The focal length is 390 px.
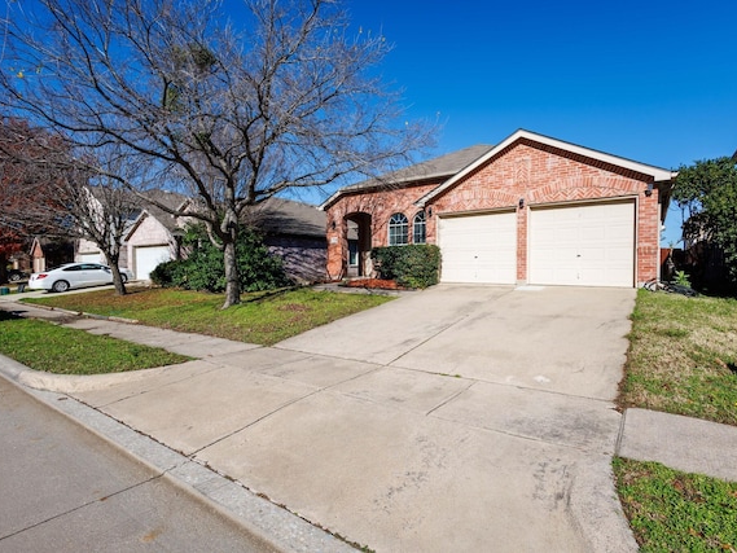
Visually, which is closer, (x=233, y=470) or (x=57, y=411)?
(x=233, y=470)

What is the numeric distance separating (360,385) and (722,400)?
13.3 ft

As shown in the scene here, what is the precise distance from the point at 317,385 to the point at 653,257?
1000 cm

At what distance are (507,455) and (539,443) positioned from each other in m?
0.40

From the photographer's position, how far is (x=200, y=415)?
4488 millimetres

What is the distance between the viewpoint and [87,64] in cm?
865

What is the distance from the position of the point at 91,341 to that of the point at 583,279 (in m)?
12.7

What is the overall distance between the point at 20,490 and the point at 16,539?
0.74 m

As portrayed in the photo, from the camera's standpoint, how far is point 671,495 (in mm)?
2686

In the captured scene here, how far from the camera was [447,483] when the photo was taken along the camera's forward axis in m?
3.00

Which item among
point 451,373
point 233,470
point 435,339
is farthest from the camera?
point 435,339

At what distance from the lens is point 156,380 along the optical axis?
19.1 feet

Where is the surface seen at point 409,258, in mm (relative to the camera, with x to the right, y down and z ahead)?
(1424, -616, 13386)

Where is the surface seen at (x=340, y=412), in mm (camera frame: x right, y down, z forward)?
(-312, 1504, 4351)

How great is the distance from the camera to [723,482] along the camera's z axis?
2806 millimetres

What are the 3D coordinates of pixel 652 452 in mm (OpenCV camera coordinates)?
(2407, 1494, 3279)

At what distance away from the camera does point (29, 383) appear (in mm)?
5865

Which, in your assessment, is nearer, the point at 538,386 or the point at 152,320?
the point at 538,386

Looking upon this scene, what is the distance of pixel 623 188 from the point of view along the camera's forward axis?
10807mm

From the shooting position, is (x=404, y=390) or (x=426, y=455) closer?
(x=426, y=455)

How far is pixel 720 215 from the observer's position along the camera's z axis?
358 inches

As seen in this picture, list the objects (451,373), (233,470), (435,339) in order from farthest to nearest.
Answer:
(435,339)
(451,373)
(233,470)

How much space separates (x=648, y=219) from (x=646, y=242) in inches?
24.7
